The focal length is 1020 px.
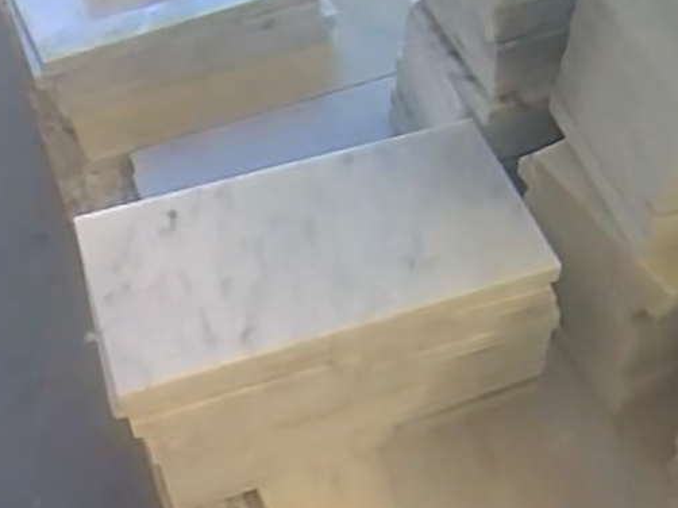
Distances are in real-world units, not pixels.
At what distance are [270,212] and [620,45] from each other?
0.441ft

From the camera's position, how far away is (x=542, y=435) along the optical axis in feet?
1.358

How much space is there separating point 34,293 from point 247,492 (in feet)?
3.801

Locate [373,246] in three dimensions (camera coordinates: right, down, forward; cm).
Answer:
(1.2, -0.3, 35.3)

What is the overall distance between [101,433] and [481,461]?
102.7cm

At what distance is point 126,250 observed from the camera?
1.164 feet

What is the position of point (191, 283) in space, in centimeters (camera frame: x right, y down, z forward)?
(-4.9, 1.0, 34.4)

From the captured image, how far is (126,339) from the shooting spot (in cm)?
33.4

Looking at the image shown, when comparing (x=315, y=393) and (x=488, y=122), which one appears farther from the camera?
(x=488, y=122)

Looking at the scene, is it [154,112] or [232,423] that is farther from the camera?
[154,112]

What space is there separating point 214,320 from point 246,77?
0.253 m

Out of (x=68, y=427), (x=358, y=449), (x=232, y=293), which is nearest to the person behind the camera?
(x=232, y=293)

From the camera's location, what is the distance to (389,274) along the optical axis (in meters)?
0.346

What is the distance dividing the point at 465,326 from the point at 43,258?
4.140 ft

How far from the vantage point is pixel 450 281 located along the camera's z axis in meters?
0.343

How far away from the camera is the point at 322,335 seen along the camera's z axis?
0.332m

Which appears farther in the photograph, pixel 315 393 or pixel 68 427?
pixel 68 427

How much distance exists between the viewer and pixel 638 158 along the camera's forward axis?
333mm

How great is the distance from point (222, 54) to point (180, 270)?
0.225m

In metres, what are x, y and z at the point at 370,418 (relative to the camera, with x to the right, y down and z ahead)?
(0.012, 0.062, 0.388)

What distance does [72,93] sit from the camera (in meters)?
0.523

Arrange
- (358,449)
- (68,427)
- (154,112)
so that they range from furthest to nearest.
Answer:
(68,427) → (154,112) → (358,449)

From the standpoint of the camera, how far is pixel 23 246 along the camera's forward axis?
1556 millimetres
